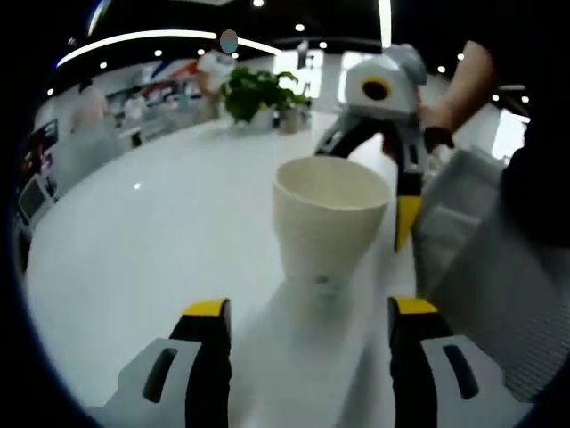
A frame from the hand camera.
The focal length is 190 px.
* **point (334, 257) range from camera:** 111 mm
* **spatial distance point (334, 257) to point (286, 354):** 91 mm
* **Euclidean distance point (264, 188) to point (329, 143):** 170 mm
